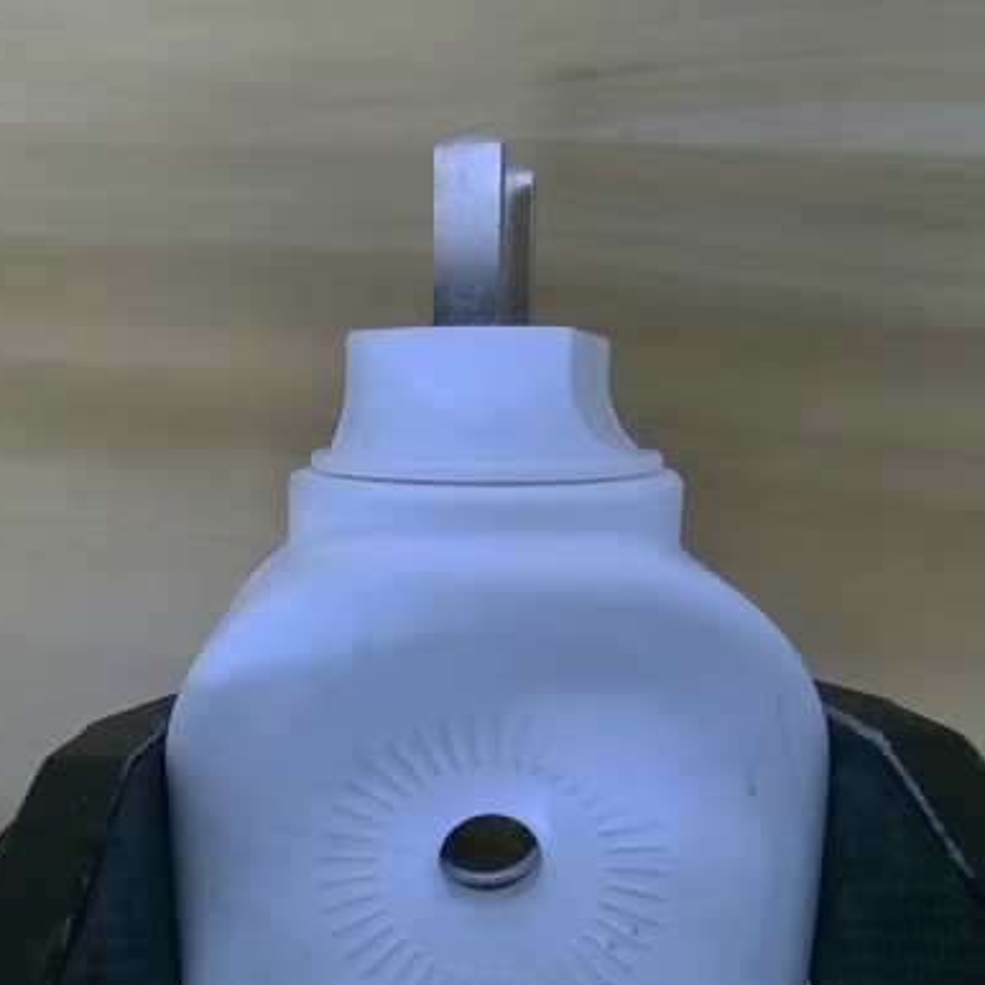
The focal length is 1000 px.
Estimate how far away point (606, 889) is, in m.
0.084
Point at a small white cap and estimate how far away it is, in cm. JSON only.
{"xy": [470, 407], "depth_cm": 8.0}
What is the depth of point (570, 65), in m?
0.111
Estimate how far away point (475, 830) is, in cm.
8.6
